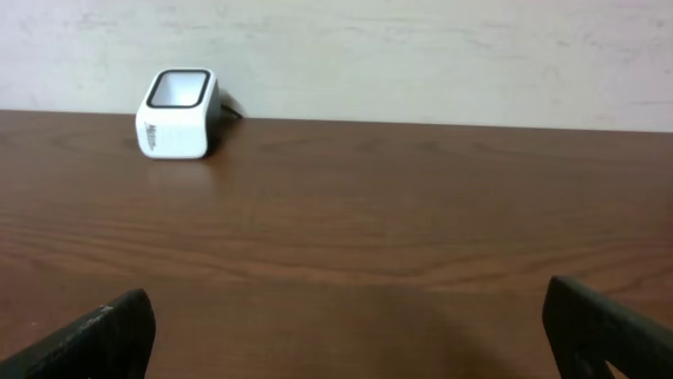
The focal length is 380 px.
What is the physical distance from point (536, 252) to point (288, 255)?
0.760 ft

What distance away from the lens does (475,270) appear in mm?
337

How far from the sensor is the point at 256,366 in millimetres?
262

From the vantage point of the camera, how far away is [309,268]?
339 mm

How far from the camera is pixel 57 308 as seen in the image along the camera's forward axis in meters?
0.301

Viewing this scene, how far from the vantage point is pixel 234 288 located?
319mm

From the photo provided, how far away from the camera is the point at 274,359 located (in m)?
0.266

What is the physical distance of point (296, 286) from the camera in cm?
32.2

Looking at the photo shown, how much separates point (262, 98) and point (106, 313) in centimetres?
55.2

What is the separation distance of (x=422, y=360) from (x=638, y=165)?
439mm

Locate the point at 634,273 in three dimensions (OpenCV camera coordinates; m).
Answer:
(0.263, 0.074, 0.334)

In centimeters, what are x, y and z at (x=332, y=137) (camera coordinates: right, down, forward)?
(-0.6, -7.7, 56.4)

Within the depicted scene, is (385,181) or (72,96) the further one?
(72,96)

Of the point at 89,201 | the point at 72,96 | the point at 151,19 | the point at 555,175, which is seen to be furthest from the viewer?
the point at 72,96

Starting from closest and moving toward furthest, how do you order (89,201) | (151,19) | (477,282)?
(477,282), (89,201), (151,19)

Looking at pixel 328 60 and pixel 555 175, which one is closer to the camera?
pixel 555 175

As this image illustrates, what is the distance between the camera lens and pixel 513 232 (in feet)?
1.255

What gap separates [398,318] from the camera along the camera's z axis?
0.970ft

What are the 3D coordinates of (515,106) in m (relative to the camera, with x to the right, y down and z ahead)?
(0.275, -0.127, 0.581)

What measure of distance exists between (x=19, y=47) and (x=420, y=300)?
27.23 inches

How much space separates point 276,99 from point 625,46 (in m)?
0.508

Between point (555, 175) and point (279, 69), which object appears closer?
point (555, 175)

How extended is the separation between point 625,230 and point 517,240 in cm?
11.7
